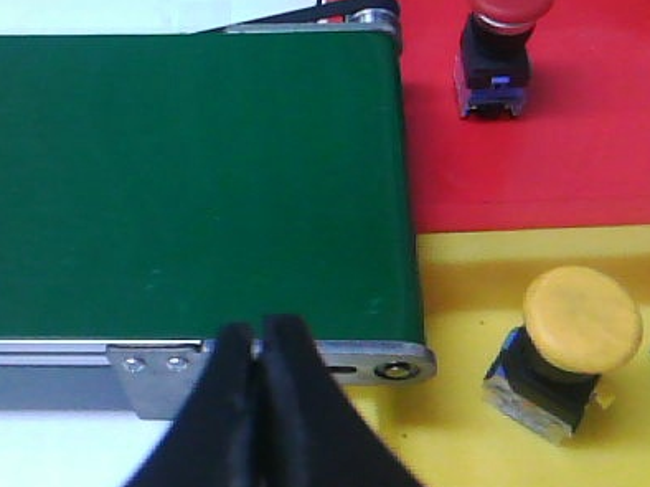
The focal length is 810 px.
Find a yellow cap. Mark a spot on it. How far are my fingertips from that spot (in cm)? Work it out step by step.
Where the fingertips would meet: pixel (274, 385), depth ≈ 11.7 cm
Yellow cap: pixel (579, 317), depth ≈ 26.7 cm
Forward = object depth - fingertip depth = 26.7 - 11.7 = 15.0 cm
Right of the fingertips ≈ 10.3 cm
Down from the fingertips ≈ 1.9 cm
Distance = √(forward² + right² + down²) = √(15.0² + 10.3² + 1.9²) = 18.3 cm
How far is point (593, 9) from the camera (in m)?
0.453
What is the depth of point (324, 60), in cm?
35.3
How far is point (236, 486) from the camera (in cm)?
7.4
